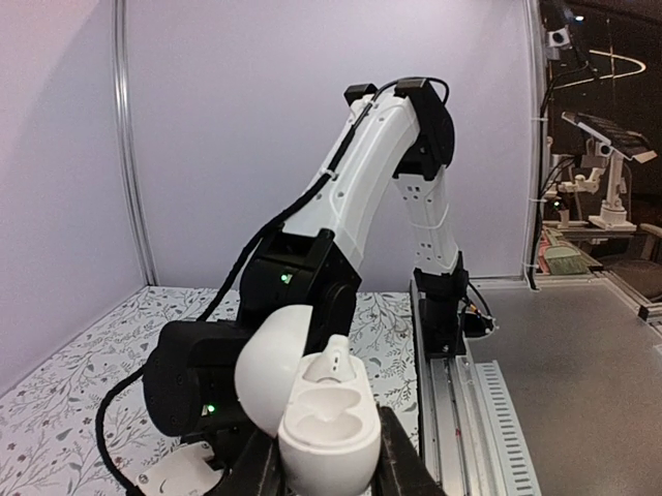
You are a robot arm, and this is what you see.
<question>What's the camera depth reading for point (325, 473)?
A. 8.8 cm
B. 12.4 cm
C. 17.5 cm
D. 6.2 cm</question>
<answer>D.</answer>
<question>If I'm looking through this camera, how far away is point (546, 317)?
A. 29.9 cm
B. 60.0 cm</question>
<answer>B.</answer>
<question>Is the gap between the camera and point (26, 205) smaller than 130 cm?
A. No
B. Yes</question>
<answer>B.</answer>
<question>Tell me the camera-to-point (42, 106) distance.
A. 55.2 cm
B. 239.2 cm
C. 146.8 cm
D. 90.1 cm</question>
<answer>A.</answer>
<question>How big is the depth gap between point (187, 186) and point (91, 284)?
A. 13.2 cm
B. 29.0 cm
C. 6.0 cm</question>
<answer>A.</answer>
